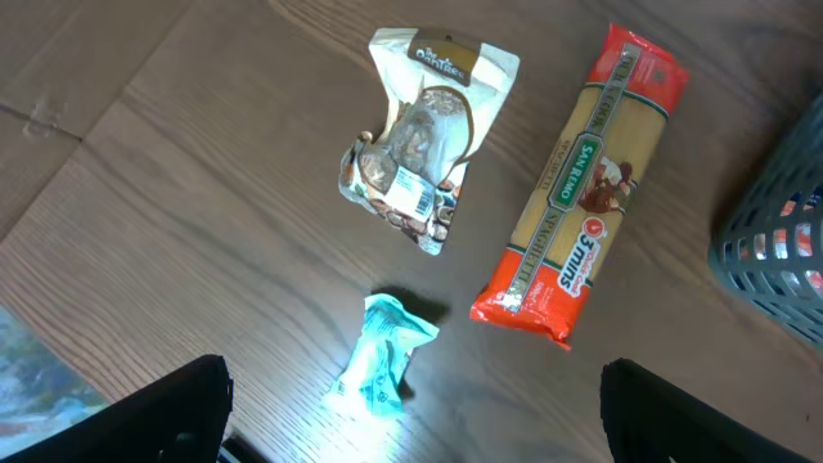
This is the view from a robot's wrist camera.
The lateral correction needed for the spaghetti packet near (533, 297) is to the right.
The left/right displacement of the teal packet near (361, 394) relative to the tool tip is 4.7 centimetres left.
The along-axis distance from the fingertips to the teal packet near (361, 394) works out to 20.2 centimetres.
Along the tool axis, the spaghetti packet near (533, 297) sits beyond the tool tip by 24.6 centimetres.
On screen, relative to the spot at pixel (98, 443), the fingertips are higher.
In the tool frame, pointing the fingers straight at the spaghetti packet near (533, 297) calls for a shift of 10.8 centimetres right and 15.0 centimetres down.
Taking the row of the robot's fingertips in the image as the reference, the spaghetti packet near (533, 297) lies above it.
